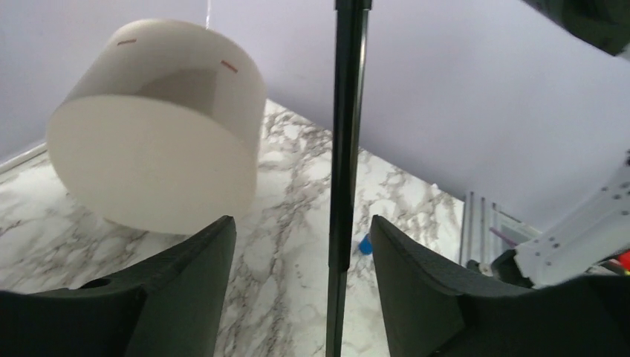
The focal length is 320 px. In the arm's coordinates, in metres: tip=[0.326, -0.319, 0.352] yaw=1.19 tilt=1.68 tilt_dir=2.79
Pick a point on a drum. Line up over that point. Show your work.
Drum: pixel (156, 134)
Where the gripper would land: (302, 222)
Gap right in the picture ≈ -0.128 m
Gap up in the picture ≈ 0.179 m
Picture right, in the arm's axes = (cos(yaw), sin(yaw)) = (cos(1.19), sin(1.19)) = (0.372, 0.928)
Picture up, in the arm's axes = (-sin(yaw), cos(yaw)) = (-0.928, 0.372)
Move = gap right × picture right + gap up × picture up = -0.128 × (0.372, 0.928) + 0.179 × (-0.928, 0.372) = (-0.214, -0.052) m
New position = tip + move = (0.326, -0.319) + (-0.214, -0.052) = (0.112, -0.371) m
Distance to move = √((-0.214)² + (-0.052)²) = 0.220 m
Lined up to begin with (within 0.02 m)? 0.220 ≥ 0.02, so no
